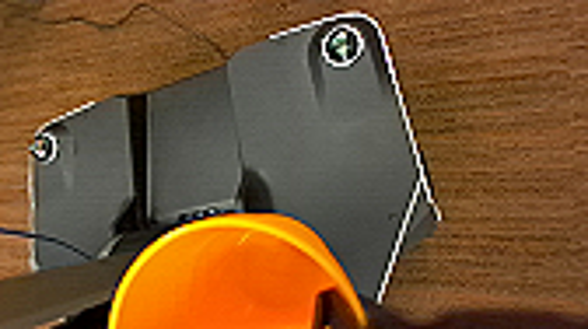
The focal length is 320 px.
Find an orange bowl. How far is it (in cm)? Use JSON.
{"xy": [232, 274], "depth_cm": 16.0}
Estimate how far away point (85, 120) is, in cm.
55.5
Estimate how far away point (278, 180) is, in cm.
43.5
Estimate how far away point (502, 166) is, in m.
0.554
